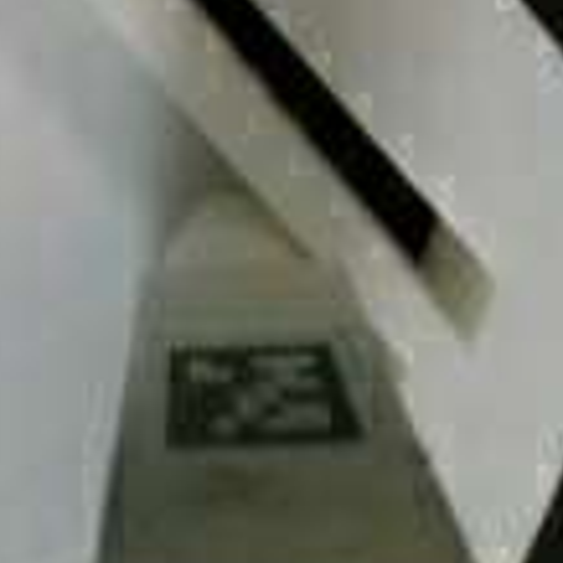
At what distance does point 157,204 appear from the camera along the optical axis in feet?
0.484

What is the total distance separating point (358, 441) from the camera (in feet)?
0.249

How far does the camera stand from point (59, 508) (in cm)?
15.3

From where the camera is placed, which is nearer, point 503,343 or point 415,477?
point 415,477

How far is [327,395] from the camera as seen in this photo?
83 mm

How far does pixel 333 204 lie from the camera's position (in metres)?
0.125

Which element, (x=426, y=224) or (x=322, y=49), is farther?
(x=426, y=224)

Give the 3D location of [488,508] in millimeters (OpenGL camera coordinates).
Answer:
(33, -21, -133)

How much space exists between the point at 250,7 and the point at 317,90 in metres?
0.014

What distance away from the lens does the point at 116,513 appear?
6.6cm

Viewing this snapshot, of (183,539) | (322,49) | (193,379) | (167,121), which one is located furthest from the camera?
(167,121)

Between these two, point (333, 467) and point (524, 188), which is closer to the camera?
point (333, 467)

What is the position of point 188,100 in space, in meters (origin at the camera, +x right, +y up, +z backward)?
(-0.014, 0.015, -0.121)

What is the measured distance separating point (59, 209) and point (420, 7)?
0.066 meters

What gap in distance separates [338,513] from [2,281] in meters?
0.097

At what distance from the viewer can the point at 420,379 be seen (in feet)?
0.423

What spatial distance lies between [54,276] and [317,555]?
9.6cm

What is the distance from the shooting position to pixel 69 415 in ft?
0.496

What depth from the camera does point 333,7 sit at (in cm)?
12.0

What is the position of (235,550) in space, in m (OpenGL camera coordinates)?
(-0.004, -0.012, -0.064)

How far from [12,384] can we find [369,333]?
82mm

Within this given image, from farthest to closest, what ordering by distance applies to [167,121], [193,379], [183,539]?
[167,121], [193,379], [183,539]

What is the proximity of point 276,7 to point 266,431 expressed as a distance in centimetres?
5.1
